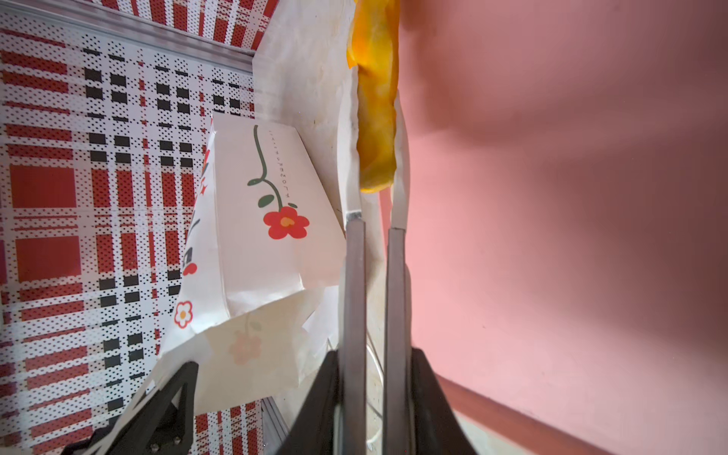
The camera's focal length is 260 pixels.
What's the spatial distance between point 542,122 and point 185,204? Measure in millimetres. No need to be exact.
654 mm
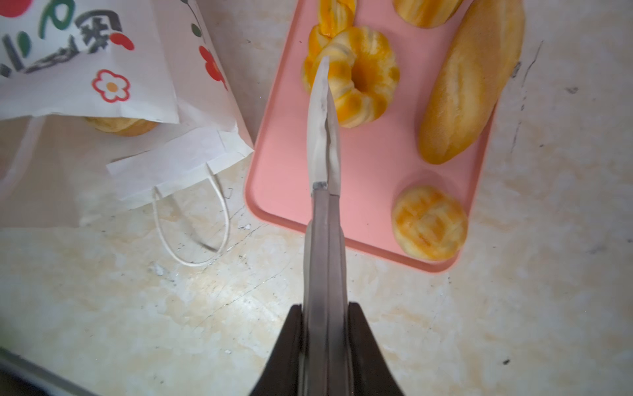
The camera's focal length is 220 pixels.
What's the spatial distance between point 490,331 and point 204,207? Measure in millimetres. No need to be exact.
377 mm
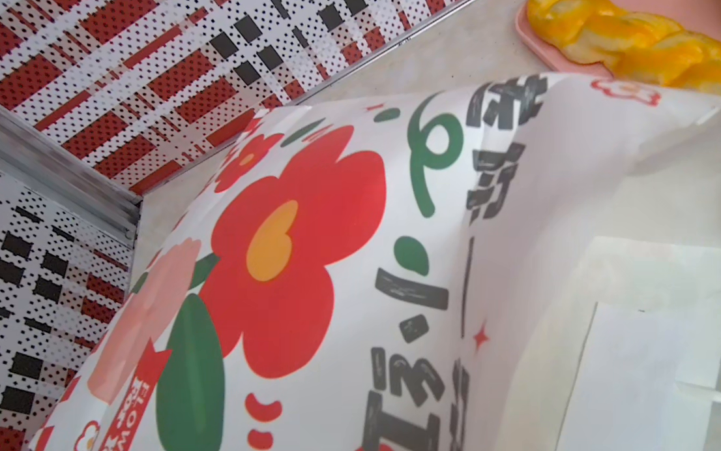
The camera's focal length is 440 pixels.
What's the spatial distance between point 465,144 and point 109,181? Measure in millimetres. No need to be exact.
547 mm
